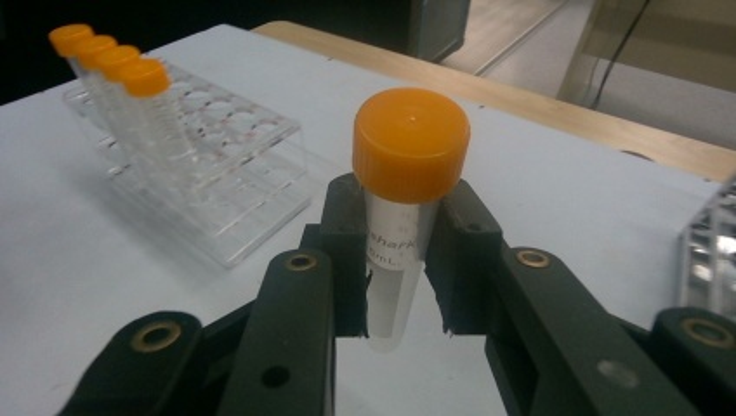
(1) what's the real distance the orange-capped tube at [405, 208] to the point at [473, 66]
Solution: Somewhere around 2.130 metres.
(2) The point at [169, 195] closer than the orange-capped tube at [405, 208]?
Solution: No.
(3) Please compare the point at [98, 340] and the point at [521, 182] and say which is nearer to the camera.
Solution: It's the point at [98, 340].
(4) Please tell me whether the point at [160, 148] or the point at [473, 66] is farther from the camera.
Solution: That would be the point at [473, 66].
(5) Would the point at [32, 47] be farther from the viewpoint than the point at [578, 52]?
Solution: No.
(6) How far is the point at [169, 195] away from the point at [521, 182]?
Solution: Best guess: 0.270 metres.
